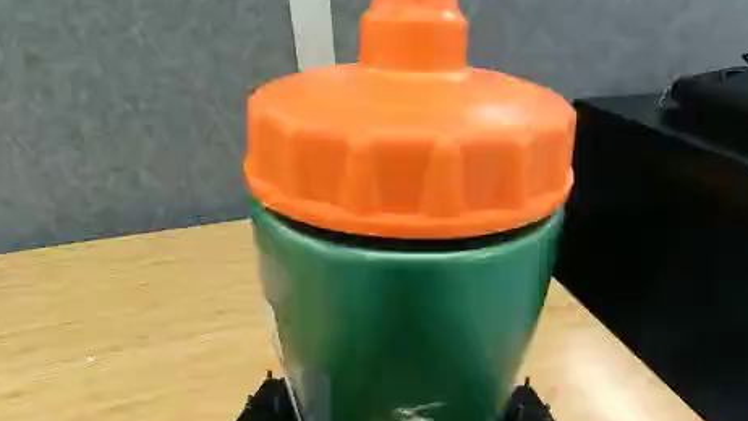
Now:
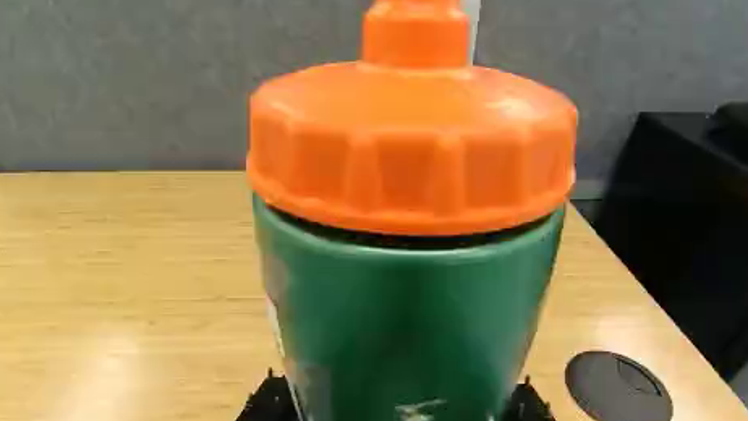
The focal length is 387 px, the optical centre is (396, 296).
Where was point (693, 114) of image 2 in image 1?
[639, 96]
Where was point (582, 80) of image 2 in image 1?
[495, 63]
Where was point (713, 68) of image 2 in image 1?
[653, 35]
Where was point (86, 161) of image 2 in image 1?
out of view
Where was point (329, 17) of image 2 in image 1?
out of view
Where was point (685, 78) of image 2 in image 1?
[622, 51]
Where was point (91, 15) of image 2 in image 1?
out of view
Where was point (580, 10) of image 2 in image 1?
out of view
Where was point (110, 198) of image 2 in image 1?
out of view
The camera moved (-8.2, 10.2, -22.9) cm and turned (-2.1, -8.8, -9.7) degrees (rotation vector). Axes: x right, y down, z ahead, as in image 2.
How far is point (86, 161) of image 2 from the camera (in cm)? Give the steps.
Match in image 1: out of view, so can't triangulate
Depth by eye ≈ 66.8 cm
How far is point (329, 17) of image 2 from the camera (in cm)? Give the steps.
Match in image 1: out of view, so can't triangulate
Depth by eye ≈ 57.6 cm
